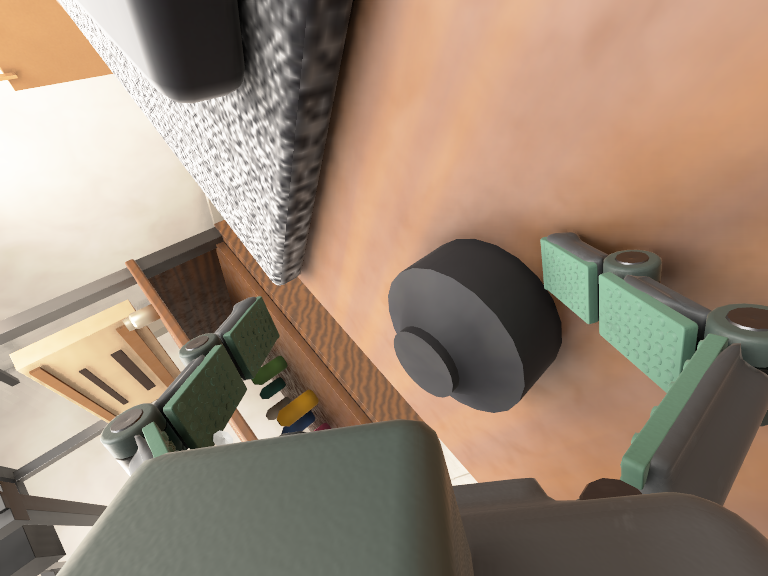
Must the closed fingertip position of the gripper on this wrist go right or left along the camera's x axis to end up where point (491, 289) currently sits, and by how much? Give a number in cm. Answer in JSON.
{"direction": "right", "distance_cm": 3.8}

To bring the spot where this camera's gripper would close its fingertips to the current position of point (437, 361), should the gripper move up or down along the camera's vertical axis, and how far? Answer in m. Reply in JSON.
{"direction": "down", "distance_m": 0.034}

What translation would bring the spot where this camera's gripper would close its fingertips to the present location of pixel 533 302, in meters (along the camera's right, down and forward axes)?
(0.059, 0.006, -0.004)

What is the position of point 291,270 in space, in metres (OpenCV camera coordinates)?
(-0.093, -0.018, 0.365)

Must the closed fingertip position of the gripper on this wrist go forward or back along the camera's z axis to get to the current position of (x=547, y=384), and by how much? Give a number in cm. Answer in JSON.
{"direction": "forward", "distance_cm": 3.3}

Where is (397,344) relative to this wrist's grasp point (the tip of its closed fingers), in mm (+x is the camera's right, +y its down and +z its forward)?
(-3, 30, 22)

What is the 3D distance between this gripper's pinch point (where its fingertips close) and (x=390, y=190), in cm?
7.8

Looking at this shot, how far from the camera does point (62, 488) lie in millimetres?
2629

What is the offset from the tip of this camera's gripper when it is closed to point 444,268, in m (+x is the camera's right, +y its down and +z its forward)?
(0.019, -0.009, 0.001)

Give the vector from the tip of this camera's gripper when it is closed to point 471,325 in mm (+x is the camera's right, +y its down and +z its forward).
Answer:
(30, 17, -6)

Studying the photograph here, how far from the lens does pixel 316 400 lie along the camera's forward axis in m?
1.834

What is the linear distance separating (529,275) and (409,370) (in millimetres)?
79

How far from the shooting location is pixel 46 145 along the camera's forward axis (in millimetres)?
2094

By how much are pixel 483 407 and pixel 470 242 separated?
3.49 inches

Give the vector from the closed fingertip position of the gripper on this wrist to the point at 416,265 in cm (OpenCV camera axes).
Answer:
(0.7, -1.2, 1.4)

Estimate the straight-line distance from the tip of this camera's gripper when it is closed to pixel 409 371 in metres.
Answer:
0.053

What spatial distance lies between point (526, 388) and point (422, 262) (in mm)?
78

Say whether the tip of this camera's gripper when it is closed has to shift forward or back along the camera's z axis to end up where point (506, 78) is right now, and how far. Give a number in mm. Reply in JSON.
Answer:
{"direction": "back", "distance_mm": 32}

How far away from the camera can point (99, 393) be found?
6.532 feet

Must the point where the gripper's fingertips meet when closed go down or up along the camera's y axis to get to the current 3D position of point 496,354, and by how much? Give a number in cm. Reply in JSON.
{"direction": "down", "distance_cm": 3.0}
